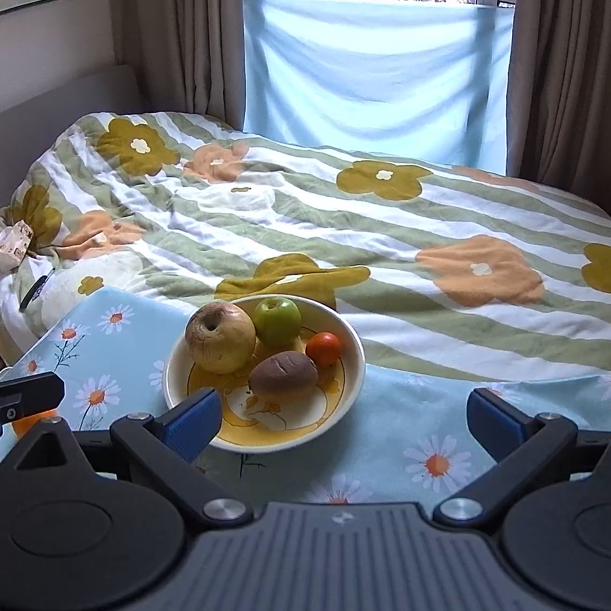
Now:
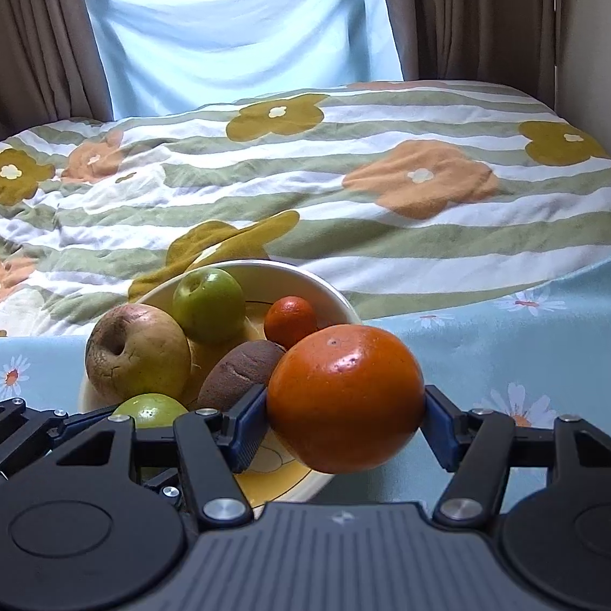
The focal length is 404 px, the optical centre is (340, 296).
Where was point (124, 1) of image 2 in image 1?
[277, 26]
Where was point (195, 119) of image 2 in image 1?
[313, 158]
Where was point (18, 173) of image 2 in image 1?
[147, 149]
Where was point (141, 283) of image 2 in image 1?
[228, 284]
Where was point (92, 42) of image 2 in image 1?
[240, 53]
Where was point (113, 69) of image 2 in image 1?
[254, 85]
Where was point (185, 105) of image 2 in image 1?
[309, 138]
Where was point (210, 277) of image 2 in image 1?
[283, 304]
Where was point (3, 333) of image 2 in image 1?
[100, 279]
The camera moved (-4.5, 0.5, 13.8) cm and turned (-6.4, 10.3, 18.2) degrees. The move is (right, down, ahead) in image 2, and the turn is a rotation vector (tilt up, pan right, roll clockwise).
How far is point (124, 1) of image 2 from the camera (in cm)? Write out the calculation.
Same point in image 1: (277, 26)
Lens distortion: too large to triangulate
Depth by eye ≈ 102.5 cm
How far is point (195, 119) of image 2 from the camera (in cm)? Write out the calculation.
Same point in image 1: (313, 158)
Lens distortion: too large to triangulate
Depth by eye ≈ 99.8 cm
